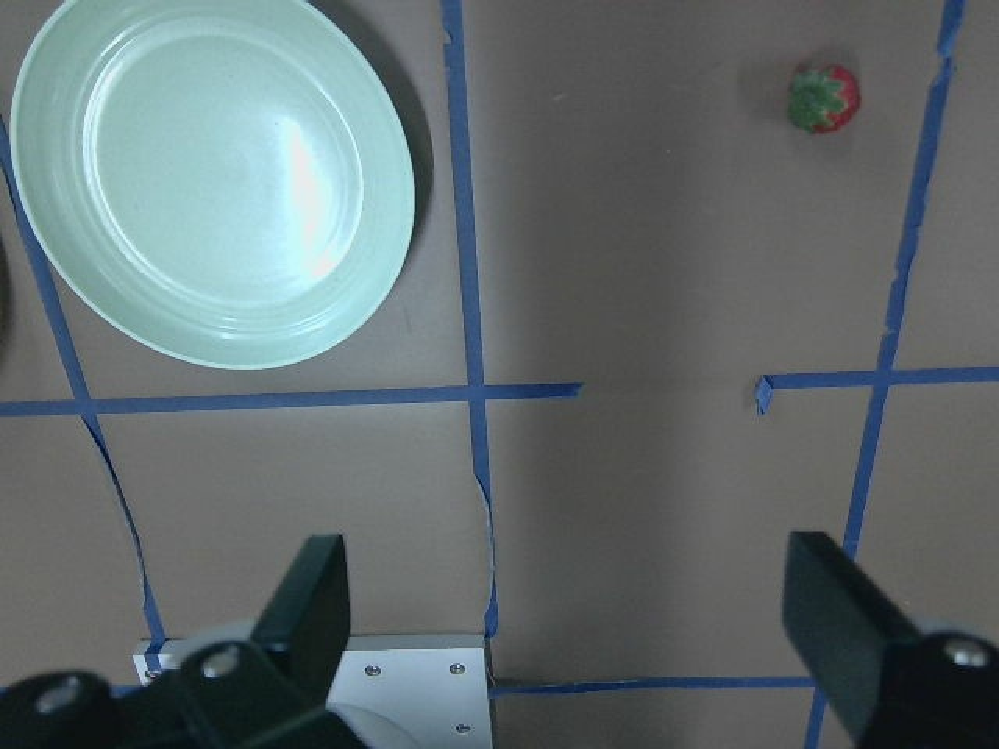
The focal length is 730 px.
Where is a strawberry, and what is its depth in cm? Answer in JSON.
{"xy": [823, 94], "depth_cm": 33.5}
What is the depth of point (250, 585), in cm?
50.0
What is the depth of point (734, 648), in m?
0.519
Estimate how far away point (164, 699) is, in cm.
9.4
